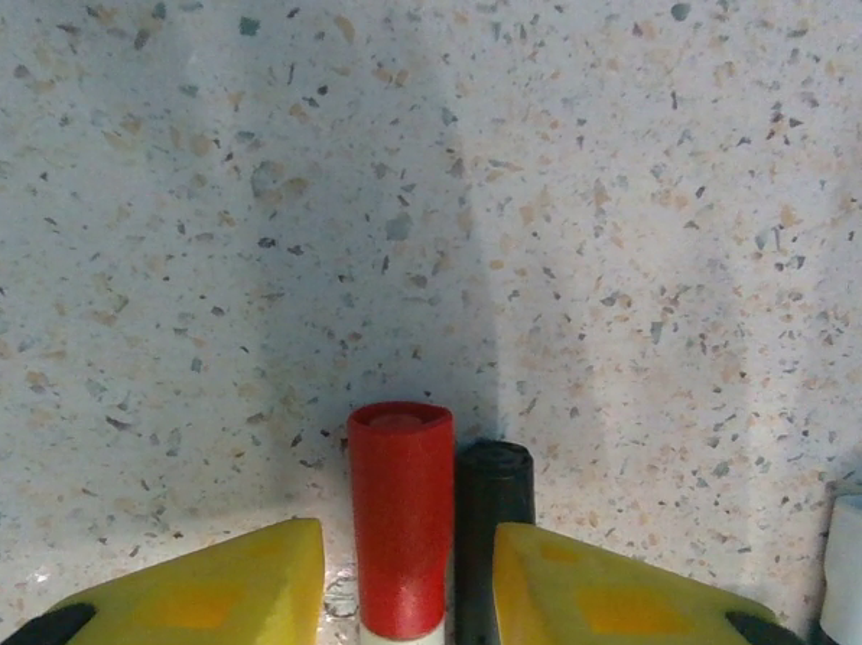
If you want to line up with the black cap at pixel x=494, y=475, is it a left or a right move?
A) left
B) right
Answer: B
Is the pointing axis of your fingers within 1.6 in of the small red plastic cap at pixel x=402, y=440?
A) Yes
B) No
Answer: A
